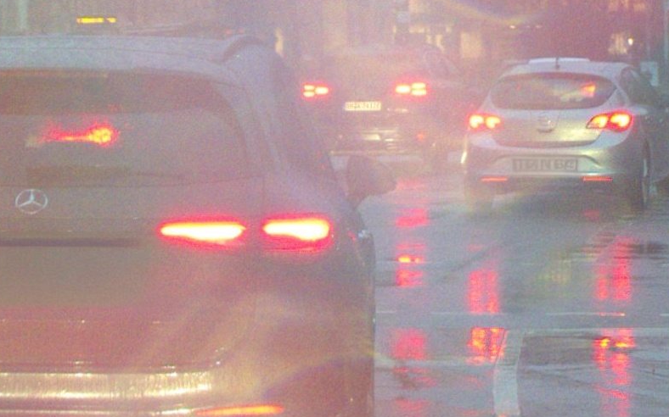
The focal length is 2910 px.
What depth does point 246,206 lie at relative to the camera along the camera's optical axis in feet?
25.1

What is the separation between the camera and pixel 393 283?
766 centimetres

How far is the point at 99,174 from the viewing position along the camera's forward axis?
25.2ft

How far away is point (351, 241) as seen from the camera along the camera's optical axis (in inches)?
303

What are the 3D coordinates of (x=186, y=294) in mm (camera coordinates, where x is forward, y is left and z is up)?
(7676, 390, -227)

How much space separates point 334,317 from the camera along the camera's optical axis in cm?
765

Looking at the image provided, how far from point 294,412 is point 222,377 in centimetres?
21

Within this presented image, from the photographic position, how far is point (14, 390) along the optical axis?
770 cm

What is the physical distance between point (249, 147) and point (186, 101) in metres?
0.21

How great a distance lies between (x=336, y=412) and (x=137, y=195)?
769mm

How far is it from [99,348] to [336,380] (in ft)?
2.06

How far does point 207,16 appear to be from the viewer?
7.64 metres

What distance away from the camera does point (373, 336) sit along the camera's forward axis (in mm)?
7668

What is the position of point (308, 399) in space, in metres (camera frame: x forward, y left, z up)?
(7.54, 0.07, -0.49)

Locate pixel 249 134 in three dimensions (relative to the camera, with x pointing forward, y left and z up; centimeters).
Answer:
(772, 23, 20)

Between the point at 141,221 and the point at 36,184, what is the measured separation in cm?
29

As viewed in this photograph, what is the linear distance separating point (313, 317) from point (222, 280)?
0.85ft

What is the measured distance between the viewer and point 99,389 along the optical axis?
767 cm
